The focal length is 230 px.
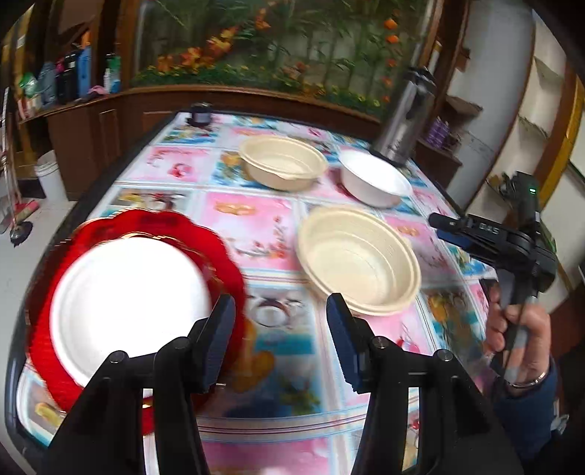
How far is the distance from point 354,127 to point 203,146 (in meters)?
1.183

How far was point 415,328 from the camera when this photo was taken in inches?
9.05

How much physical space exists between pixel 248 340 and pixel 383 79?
164.8 centimetres

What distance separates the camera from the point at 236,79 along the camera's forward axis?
1.063m

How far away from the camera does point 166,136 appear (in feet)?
1.396

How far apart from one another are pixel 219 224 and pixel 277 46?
128.3 centimetres

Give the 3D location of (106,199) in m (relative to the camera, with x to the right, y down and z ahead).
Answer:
(-0.273, -0.057, 0.251)

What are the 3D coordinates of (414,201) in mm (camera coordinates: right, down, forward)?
(284, -82, 473)

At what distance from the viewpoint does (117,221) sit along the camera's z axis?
187 millimetres

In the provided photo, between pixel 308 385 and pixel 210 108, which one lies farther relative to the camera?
pixel 210 108

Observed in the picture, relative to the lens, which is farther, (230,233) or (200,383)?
(230,233)

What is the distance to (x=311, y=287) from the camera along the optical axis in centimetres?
24.1

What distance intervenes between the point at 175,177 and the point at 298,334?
0.295 metres

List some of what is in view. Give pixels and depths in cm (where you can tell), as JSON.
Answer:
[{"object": "white plate", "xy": [129, 304]}, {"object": "cream bowl", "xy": [358, 259], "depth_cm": 27.7}, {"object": "white bowl", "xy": [376, 178], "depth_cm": 44.2}, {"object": "red scalloped plate", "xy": [225, 263], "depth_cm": 18.6}, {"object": "small dark jar", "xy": [201, 113], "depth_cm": 46.9}, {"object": "steel thermos", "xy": [406, 115], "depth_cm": 47.7}]

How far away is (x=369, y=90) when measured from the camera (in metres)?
1.227

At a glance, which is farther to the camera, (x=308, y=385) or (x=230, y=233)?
(x=230, y=233)

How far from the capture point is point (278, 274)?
24.3cm

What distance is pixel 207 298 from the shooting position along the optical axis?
15.0 centimetres
